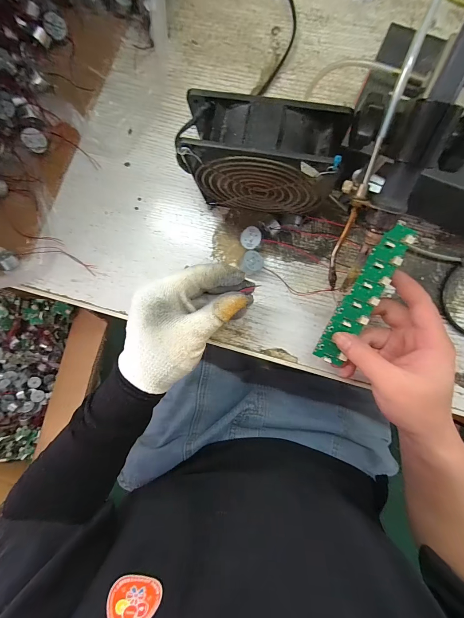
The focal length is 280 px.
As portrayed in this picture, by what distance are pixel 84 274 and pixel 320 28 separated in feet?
1.26

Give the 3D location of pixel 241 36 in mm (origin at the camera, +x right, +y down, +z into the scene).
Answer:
(11, -310, 319)

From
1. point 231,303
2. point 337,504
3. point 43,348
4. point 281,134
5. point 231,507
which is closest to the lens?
point 281,134

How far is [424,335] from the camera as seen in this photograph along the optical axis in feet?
0.77

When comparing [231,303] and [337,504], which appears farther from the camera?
[337,504]

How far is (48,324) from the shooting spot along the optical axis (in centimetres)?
50.0

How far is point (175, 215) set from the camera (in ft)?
1.07

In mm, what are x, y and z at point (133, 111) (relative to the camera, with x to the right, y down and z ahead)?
(-114, -228, 326)

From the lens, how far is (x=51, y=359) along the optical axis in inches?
21.73

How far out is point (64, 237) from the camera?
0.33 metres

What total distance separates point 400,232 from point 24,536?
0.42 m

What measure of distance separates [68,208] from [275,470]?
416 millimetres

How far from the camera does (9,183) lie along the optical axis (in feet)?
1.05

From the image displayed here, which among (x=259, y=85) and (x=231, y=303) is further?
(x=259, y=85)

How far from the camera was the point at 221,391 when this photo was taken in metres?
0.42

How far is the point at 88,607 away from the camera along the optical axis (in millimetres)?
200

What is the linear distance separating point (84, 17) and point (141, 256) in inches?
11.20

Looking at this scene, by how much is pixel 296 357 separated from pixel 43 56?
44.0 cm

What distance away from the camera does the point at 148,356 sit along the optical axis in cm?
23.1

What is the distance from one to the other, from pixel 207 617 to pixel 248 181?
33.9cm

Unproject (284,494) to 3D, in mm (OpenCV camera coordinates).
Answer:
(62, 223, 337)

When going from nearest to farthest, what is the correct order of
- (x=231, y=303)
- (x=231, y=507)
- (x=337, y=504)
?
(x=231, y=303), (x=231, y=507), (x=337, y=504)

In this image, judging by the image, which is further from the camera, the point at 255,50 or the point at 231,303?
the point at 255,50
